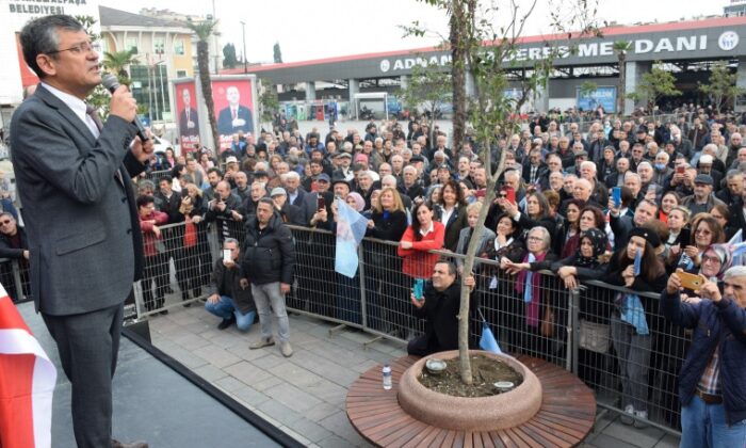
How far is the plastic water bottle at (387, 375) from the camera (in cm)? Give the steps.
Edge pixels: (386, 364), (387, 390)
Physical size ~ 20.1 cm
Size in the image = sqrt((387 - 386)**2 + (390 - 364)**2) = 26 px
Focal length ~ 620 px
Distance from the camera = focal length * physical size / size in the image = 620 * 20.1 / 26 = 479.3 cm
